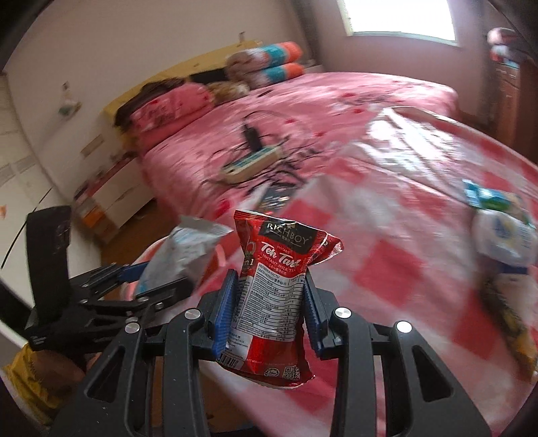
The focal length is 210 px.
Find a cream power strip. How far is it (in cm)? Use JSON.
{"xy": [239, 170], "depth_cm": 50.8}
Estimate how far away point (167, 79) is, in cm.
126.3
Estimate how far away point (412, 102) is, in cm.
60.6
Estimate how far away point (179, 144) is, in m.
1.043
